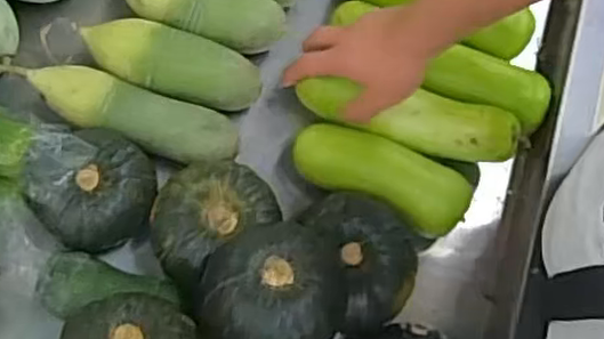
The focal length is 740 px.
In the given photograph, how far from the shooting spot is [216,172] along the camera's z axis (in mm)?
621

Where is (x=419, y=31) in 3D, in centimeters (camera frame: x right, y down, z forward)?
(8.8, -10.4, 55.7)

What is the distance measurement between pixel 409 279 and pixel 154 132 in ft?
0.830

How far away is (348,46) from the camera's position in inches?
24.80

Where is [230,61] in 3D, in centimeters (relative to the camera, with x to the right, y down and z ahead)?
(-6.7, -10.1, 68.1)

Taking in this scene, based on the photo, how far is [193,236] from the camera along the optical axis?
598 mm

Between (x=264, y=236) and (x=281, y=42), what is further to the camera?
(x=281, y=42)

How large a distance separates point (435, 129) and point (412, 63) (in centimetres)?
10.9

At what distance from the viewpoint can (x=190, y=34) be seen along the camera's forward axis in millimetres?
682

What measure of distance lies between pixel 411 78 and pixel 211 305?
0.236 metres

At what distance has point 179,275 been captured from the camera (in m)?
0.599

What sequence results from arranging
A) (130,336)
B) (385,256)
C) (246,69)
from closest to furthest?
(130,336), (385,256), (246,69)

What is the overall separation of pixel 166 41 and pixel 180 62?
2.4 centimetres

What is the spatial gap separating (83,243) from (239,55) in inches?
8.77

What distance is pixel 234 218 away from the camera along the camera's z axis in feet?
2.017

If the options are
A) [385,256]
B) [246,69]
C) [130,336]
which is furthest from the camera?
[246,69]

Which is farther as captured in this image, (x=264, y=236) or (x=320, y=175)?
(x=320, y=175)

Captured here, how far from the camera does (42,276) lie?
1.921ft

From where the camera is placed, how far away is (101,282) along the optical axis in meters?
0.591

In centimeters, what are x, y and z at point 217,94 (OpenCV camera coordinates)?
(-7.9, -7.0, 67.8)

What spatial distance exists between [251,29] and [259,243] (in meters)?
0.243

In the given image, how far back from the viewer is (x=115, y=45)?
2.191 ft
